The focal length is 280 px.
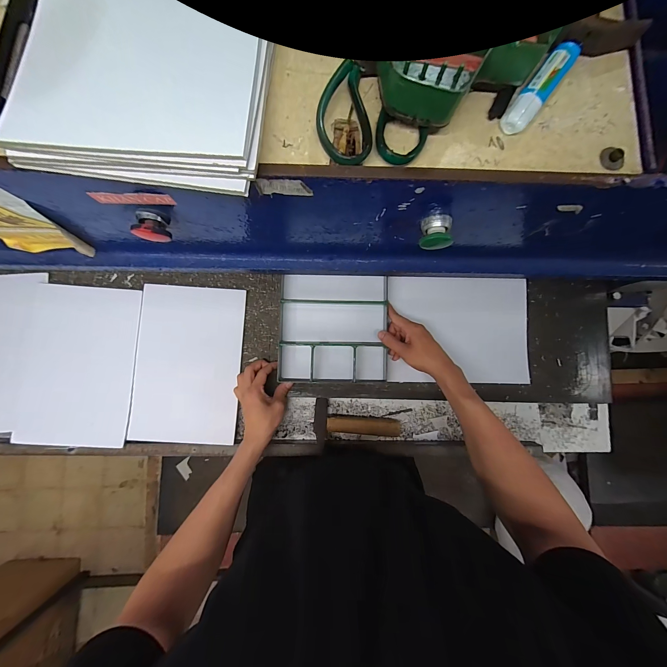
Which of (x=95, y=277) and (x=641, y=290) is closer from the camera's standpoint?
(x=95, y=277)

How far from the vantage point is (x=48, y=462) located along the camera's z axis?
4.592 feet

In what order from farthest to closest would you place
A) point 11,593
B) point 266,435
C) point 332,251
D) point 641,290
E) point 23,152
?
1. point 11,593
2. point 641,290
3. point 266,435
4. point 332,251
5. point 23,152

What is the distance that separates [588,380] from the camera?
1.893ft

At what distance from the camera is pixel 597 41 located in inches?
10.62

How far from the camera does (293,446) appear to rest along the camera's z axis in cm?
55.7

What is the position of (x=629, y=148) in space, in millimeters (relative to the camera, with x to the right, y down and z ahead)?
(277, -173, 267)

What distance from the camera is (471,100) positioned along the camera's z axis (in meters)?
0.274

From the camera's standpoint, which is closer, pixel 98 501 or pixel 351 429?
pixel 351 429

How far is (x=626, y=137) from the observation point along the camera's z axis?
0.270 metres

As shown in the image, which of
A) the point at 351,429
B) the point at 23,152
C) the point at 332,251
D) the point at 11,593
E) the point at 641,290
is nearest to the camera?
the point at 23,152

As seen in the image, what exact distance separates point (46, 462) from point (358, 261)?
188.9cm

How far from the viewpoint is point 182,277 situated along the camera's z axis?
569mm

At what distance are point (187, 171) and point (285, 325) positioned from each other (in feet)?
1.147

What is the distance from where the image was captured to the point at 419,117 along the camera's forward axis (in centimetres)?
24.8

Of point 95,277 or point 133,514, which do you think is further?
point 133,514

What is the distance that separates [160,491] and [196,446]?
42.37 inches

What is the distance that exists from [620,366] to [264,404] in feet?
6.829

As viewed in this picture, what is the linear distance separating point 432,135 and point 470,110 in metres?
0.045

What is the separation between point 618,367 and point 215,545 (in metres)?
2.184

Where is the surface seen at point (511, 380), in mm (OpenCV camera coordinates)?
(353, 94, 564)

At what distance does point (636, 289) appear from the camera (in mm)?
634

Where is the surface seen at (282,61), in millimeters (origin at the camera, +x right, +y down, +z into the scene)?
(-49, -263, 275)
